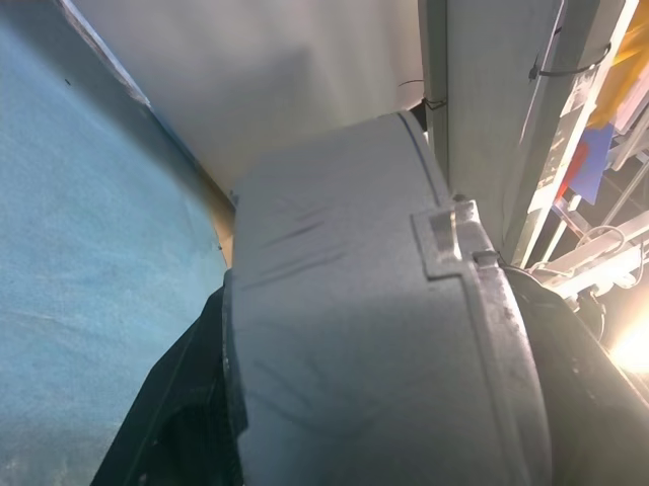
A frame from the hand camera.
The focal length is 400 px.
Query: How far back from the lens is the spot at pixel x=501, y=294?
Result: 6.1 cm
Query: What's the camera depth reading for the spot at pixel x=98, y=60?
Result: 48.7 cm
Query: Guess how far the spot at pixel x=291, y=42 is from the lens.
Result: 59.1 cm
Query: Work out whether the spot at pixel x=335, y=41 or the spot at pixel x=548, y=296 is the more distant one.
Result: The spot at pixel x=335, y=41
